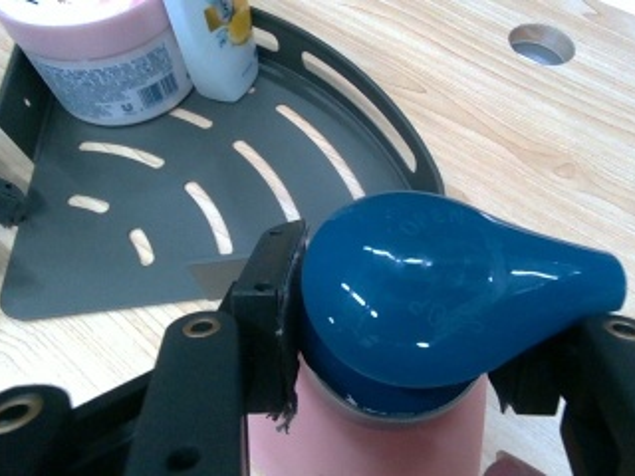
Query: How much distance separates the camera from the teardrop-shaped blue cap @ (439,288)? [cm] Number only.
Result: 6.8
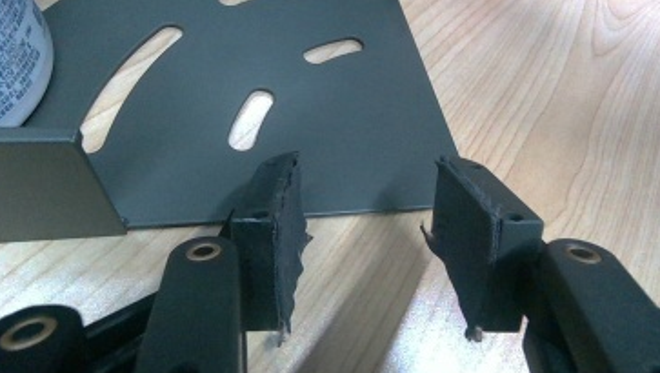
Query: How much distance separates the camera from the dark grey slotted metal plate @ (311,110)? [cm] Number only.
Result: 13.0
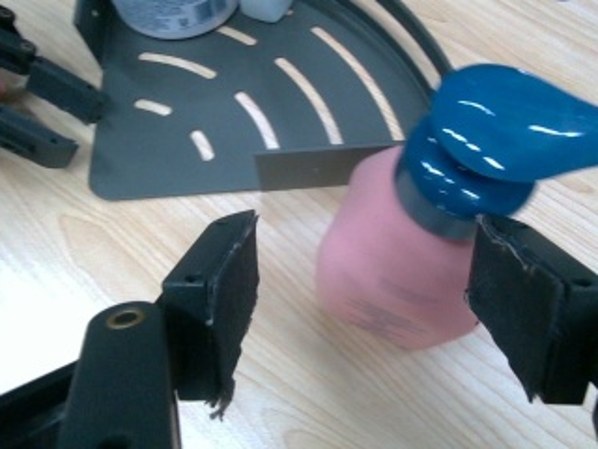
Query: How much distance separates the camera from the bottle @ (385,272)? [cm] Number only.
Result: 14.1
